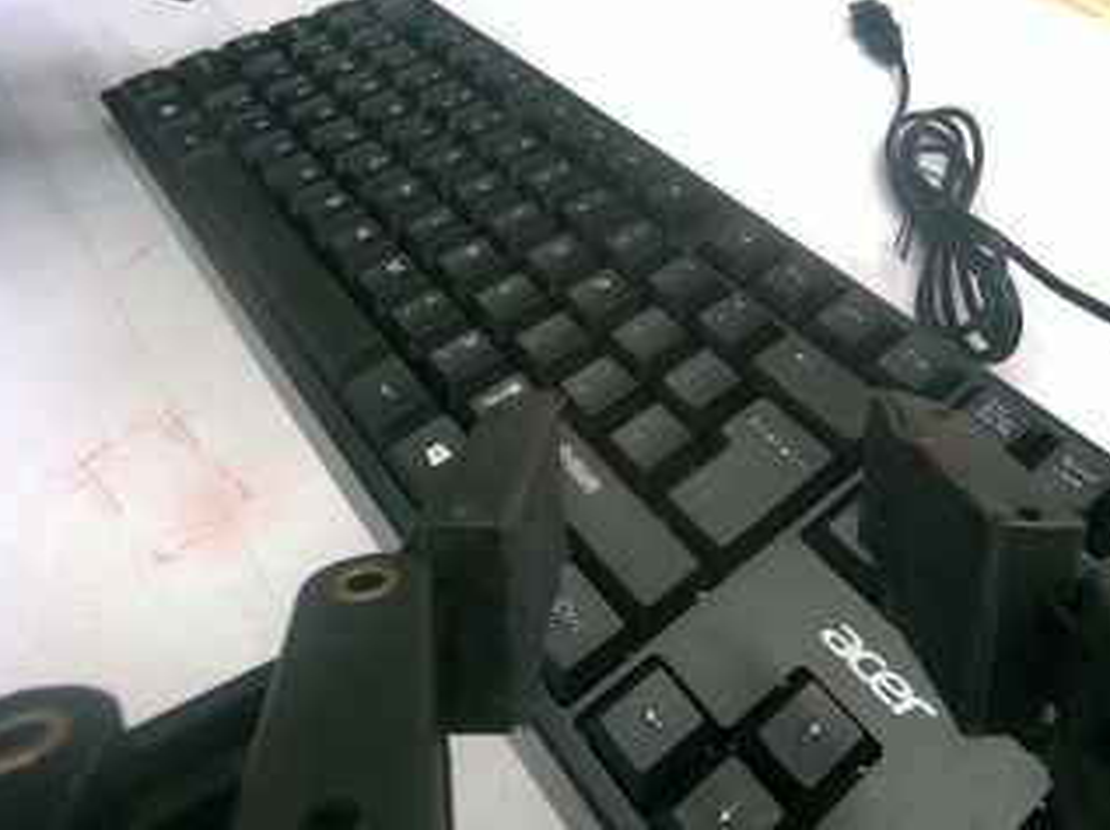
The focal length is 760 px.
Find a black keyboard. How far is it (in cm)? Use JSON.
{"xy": [463, 243], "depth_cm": 20.9}
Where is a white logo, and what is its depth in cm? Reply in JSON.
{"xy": [891, 688], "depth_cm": 13.5}
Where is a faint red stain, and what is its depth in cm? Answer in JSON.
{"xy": [155, 478], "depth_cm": 18.6}
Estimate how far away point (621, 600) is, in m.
0.147
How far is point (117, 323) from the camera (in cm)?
21.9
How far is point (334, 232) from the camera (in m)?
0.215
